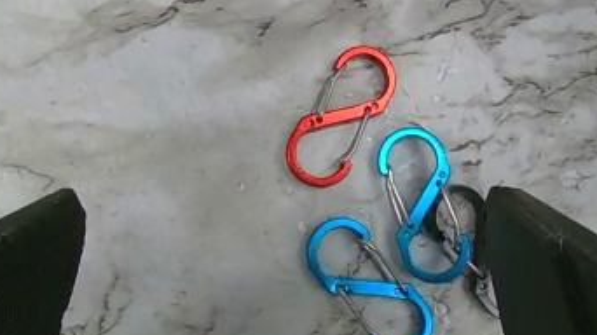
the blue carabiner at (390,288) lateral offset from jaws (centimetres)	right by 3.1
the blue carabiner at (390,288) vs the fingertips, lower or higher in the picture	lower
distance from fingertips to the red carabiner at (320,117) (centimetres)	7.6
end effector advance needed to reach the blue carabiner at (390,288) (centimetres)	1.7
